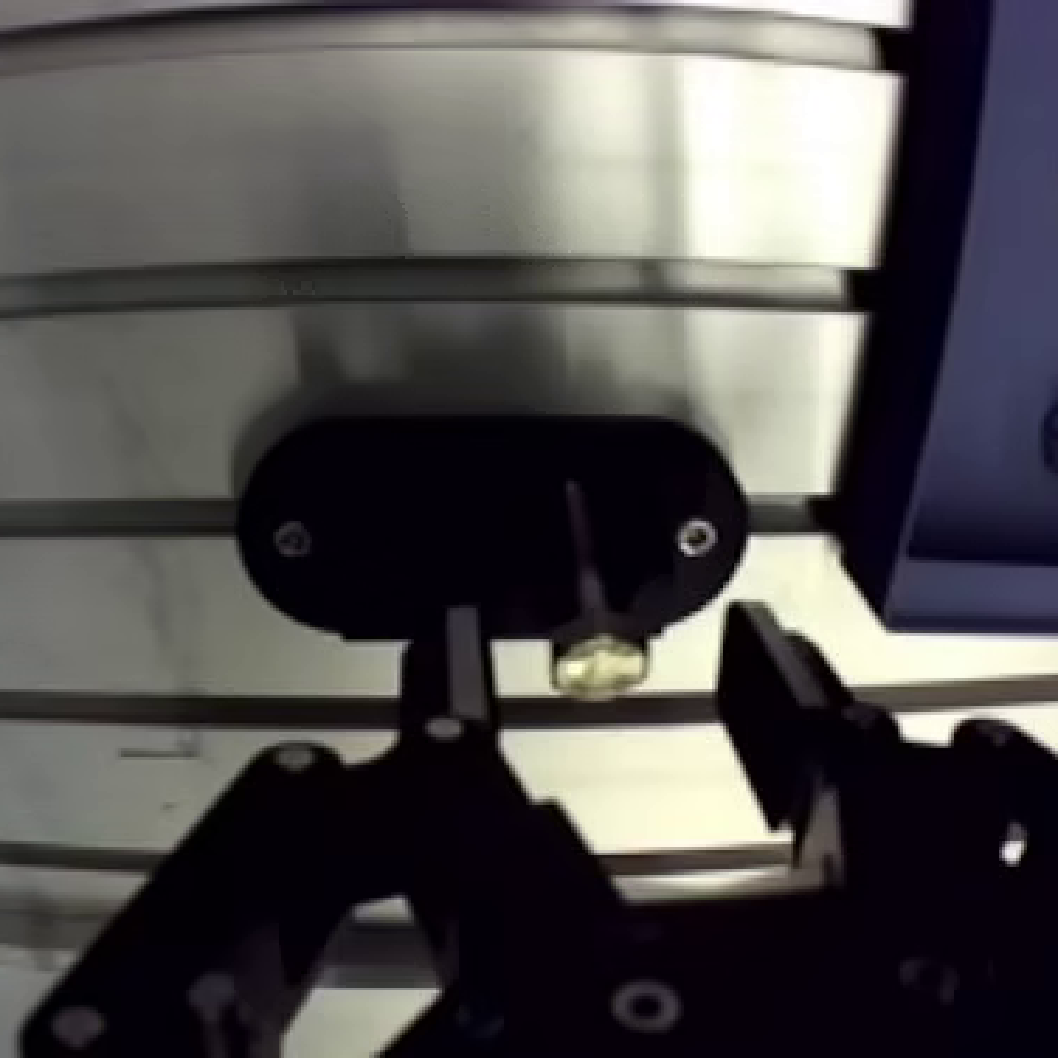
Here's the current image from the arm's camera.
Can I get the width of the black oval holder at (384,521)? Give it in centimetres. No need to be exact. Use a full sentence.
To grasp the black oval holder at (384,521), the gripper must open about 4 centimetres.
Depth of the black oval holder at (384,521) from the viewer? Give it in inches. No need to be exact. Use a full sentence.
The estimated depth of the black oval holder at (384,521) from the camera is 8 inches.
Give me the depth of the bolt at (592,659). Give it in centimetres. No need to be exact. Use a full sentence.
The bolt at (592,659) appears at a camera distance of 18 centimetres.
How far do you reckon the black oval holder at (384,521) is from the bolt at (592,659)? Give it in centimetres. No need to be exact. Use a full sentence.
Measured point to point, the black oval holder at (384,521) and the bolt at (592,659) are 5 centimetres apart.
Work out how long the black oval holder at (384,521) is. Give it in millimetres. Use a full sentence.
Taking its longest dimension, the black oval holder at (384,521) measures about 103 millimetres.
